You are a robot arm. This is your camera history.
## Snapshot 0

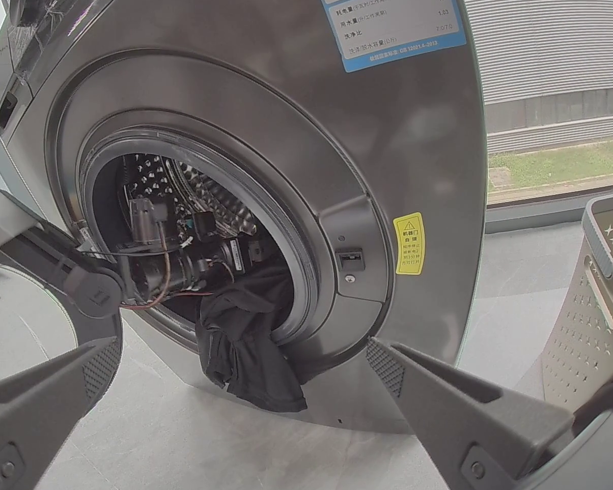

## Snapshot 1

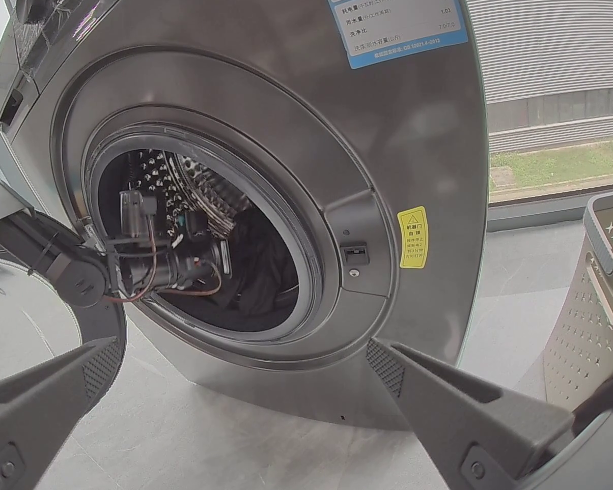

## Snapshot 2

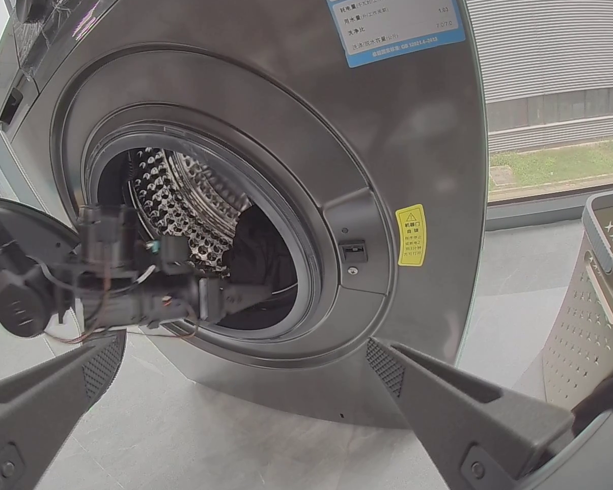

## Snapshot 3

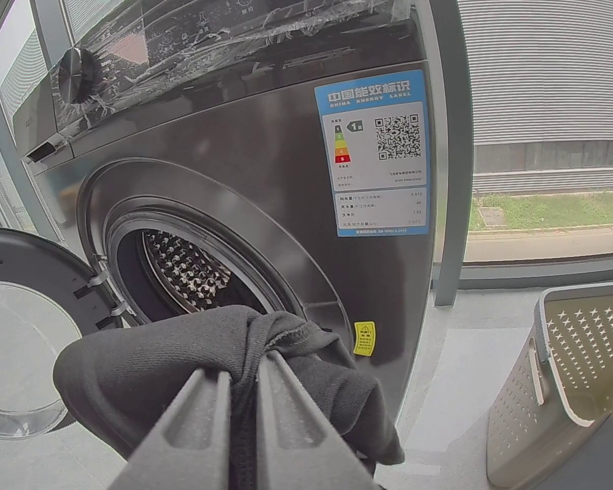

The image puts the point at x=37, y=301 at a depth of 28.6 centimetres.
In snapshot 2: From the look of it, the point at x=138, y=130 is 18.8 centimetres from the camera.
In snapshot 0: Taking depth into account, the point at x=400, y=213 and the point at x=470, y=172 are 5.1 centimetres apart.
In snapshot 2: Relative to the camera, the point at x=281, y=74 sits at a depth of 13.8 centimetres.
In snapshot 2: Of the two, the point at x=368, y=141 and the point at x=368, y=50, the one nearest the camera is the point at x=368, y=50.
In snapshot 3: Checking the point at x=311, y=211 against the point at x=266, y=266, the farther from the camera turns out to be the point at x=266, y=266.
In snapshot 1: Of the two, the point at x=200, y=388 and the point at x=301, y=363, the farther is the point at x=200, y=388.
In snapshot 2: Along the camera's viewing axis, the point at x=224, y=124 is 17.5 centimetres out.
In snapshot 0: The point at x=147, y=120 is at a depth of 17.5 centimetres.
